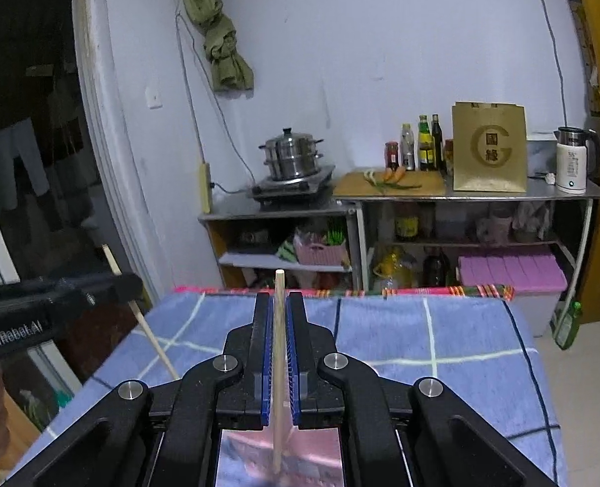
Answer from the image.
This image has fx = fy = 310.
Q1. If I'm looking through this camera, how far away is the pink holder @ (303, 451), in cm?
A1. 23.1

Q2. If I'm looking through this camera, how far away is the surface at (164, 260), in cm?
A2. 124.7

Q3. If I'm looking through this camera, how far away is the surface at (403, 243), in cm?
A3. 144.8

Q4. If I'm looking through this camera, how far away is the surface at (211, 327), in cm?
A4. 58.3

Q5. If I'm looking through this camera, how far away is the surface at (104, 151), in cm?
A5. 102.8

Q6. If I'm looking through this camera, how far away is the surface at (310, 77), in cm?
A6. 140.9

